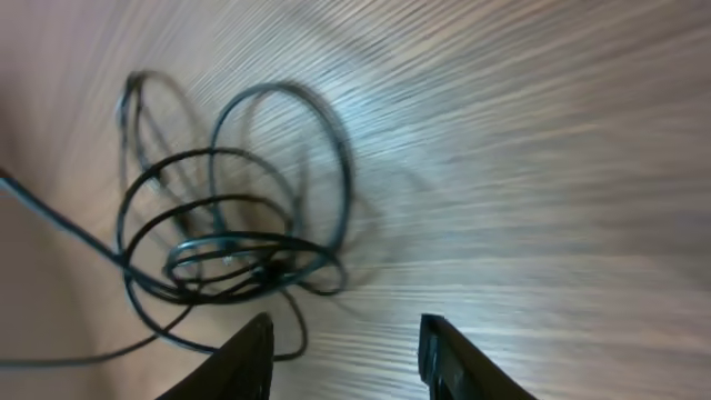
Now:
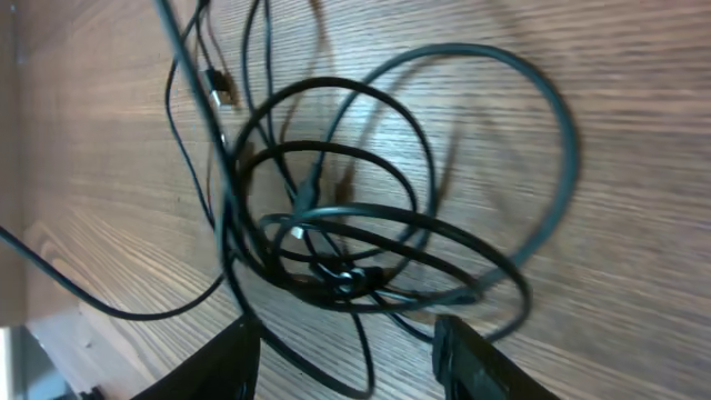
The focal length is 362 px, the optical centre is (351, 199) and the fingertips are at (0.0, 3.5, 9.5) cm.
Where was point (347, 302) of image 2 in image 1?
[269, 290]
